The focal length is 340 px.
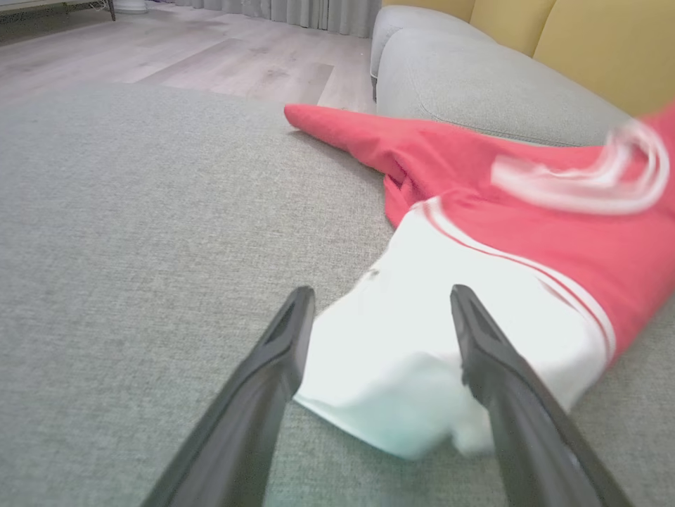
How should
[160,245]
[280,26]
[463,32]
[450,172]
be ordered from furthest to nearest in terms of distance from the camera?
[280,26] → [463,32] → [450,172] → [160,245]

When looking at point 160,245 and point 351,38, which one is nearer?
point 160,245

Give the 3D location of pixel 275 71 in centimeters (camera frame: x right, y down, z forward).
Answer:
(-31.4, -93.2, 184.5)

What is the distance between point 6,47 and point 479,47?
203.3cm

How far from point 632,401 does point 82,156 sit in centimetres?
33.8

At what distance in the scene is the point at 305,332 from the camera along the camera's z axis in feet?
0.301

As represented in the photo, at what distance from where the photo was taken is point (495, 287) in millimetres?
157

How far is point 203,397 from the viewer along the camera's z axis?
12.7cm

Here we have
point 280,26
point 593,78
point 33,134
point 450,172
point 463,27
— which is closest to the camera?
point 450,172

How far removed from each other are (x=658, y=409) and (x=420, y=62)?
0.866m

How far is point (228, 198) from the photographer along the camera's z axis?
0.212 metres

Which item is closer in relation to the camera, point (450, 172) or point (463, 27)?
point (450, 172)

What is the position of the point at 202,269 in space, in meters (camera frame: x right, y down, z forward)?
(-0.062, 0.008, 0.169)

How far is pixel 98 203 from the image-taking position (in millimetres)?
201

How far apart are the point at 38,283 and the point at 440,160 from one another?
222 millimetres

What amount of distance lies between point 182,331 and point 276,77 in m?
1.868

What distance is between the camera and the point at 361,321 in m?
0.147

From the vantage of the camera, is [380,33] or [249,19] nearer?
[380,33]

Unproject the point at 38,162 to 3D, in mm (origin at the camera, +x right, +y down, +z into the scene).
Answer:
(-188, -57, 235)

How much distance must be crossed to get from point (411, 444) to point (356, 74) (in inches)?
86.57

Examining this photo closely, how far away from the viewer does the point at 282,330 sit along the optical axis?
3.46 inches

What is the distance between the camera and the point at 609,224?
0.199 m

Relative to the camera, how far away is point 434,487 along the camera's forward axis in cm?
10.8
